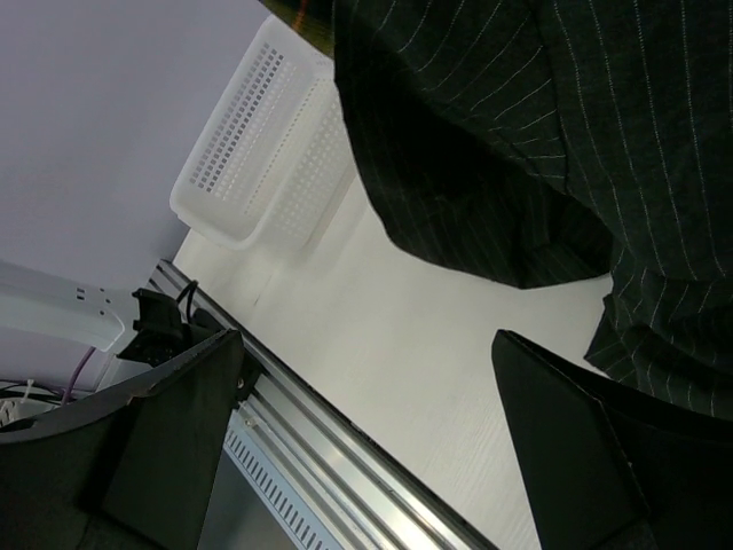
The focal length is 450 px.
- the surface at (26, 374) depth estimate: 778mm
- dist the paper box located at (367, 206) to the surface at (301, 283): no paper box visible
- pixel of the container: (269, 149)
